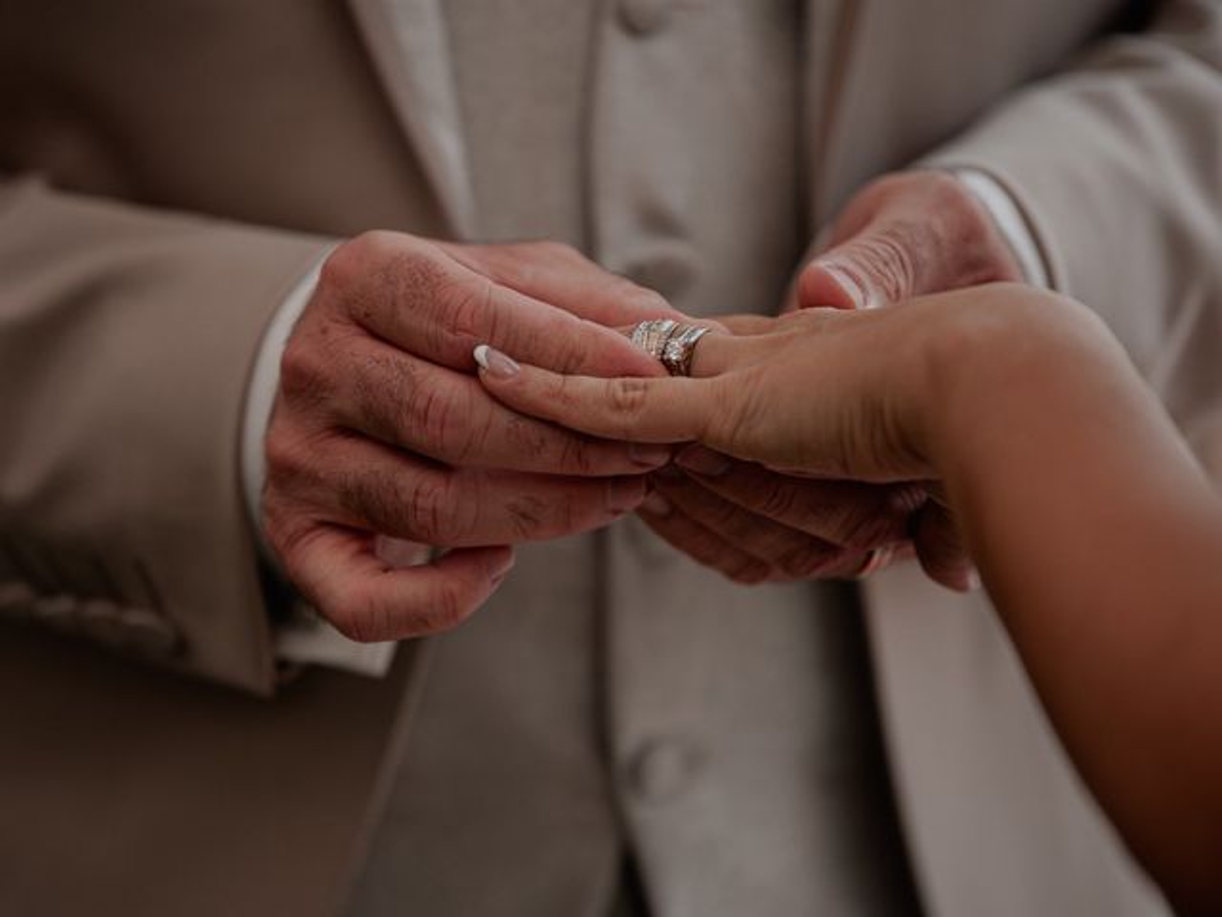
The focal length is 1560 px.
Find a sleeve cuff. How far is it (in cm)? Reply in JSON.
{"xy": [256, 417], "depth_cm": 52.3}
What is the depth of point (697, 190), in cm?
60.5
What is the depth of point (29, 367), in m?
0.540
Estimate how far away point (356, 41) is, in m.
0.547
